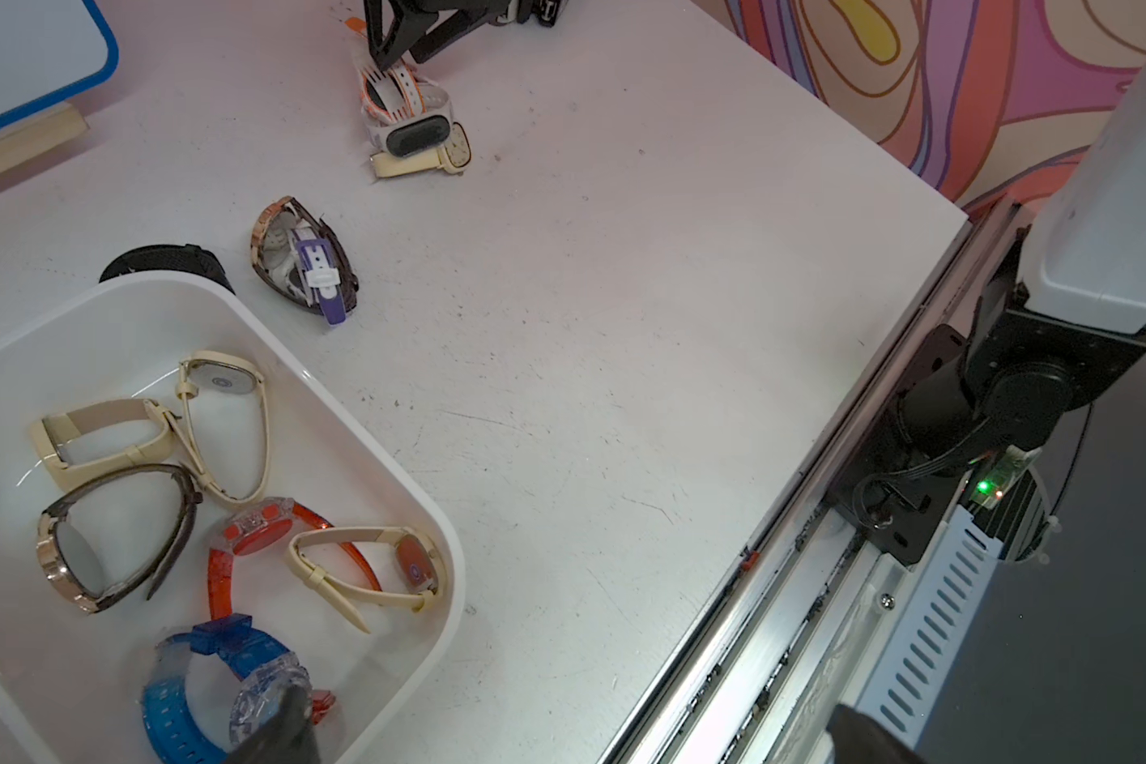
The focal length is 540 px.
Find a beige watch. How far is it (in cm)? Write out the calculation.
Location: (452, 156)
Edges: (381, 177), (468, 143)
Size in the image = sqrt((468 - 381)**2 + (177 - 143)**2) = 93 px
Physical size ~ 7.0 cm
Distance = focal length * physical size / size in the image = 540 * 7.0 / 93 = 40.6 cm
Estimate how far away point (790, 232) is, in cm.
46.6
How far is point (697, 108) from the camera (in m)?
0.505
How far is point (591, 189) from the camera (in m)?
0.443
